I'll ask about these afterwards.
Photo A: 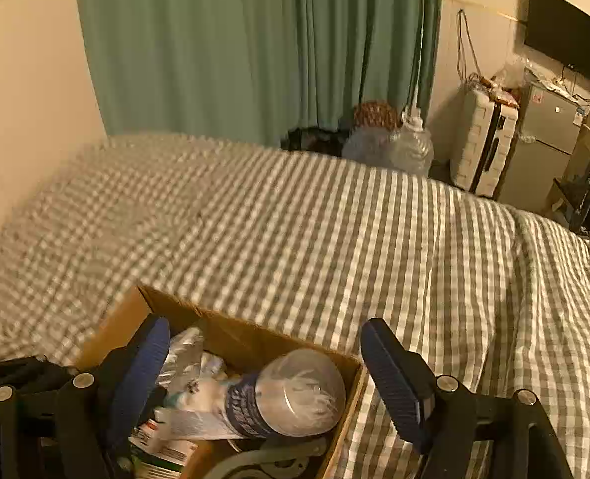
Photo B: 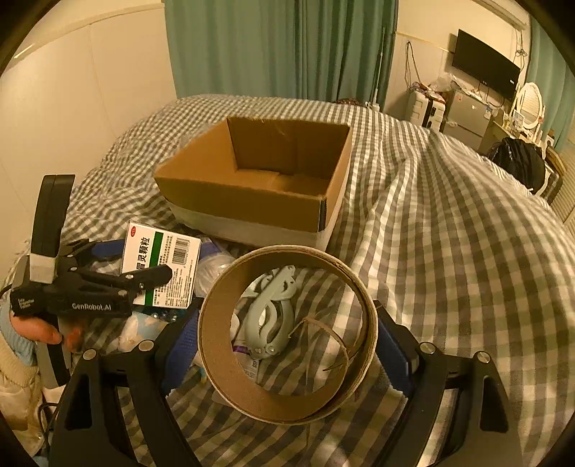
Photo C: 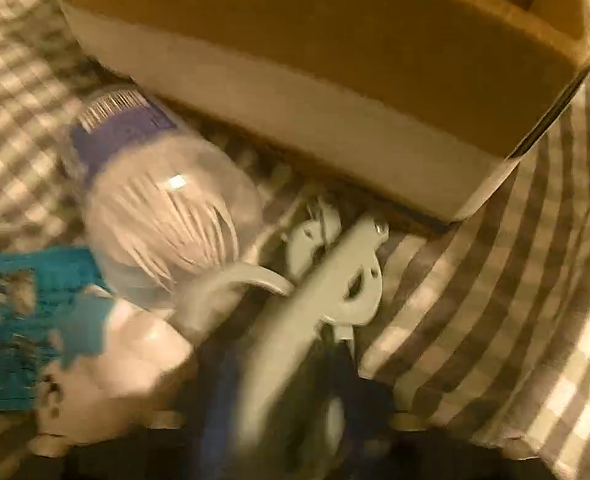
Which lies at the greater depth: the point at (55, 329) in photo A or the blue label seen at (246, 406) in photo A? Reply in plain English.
Looks like the point at (55, 329) in photo A.

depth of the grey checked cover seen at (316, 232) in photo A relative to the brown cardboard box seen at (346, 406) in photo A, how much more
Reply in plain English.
The grey checked cover seen at (316, 232) in photo A is farther by 0.231 m.

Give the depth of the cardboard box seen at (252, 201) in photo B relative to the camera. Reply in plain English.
Estimated at 0.215 m.

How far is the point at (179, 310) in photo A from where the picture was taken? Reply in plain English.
I'd estimate 0.257 m.

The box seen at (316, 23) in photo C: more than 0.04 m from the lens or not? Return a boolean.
true

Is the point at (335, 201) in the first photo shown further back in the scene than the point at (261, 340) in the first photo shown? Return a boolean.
true

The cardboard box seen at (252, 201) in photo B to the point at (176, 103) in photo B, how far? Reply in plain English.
Best guess: 0.665 m.

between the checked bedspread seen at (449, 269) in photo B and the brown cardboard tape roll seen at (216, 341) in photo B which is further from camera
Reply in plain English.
My answer is the checked bedspread.

